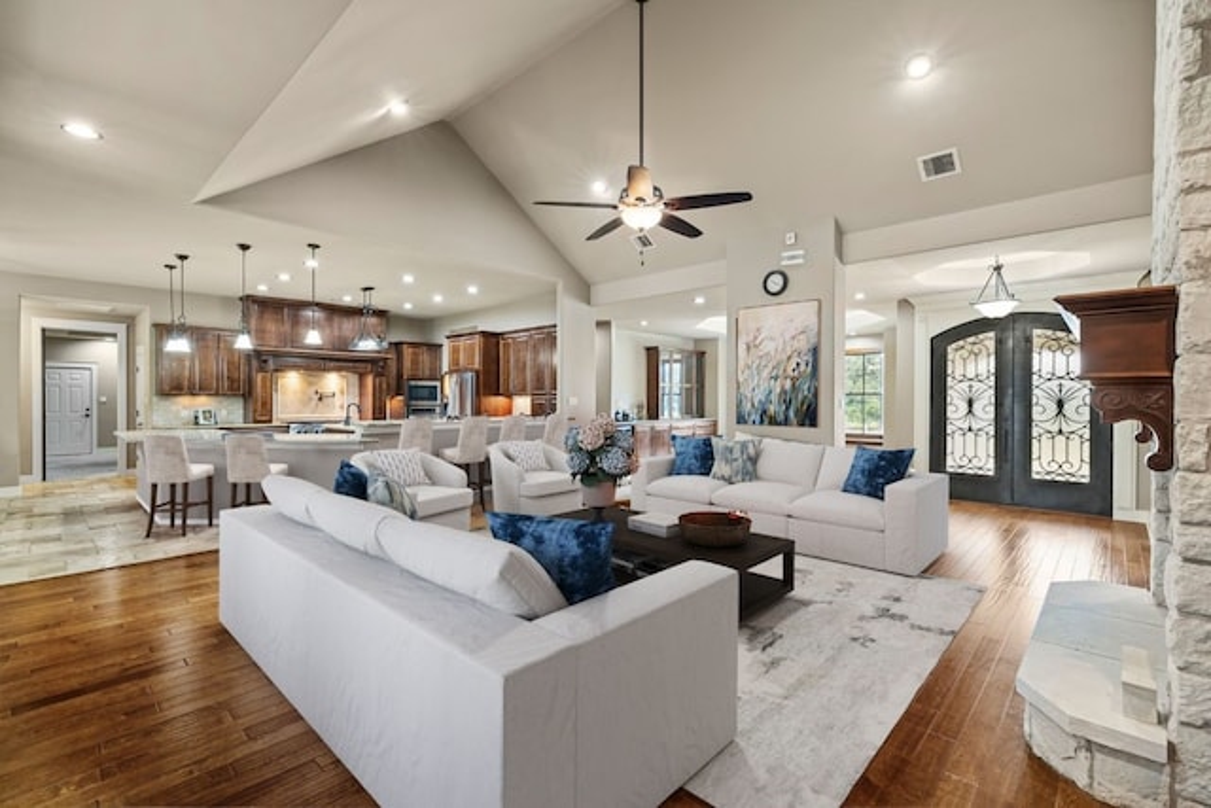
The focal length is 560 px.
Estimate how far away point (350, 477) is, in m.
2.922
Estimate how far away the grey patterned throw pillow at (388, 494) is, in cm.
288.7
